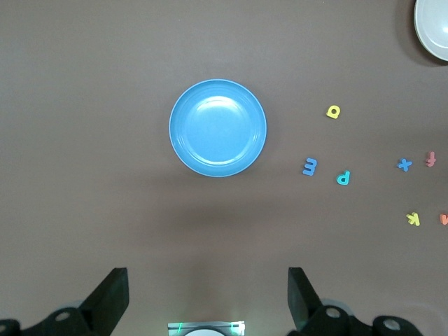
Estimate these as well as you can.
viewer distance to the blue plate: 56.5 centimeters
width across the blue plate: 19.8 centimeters
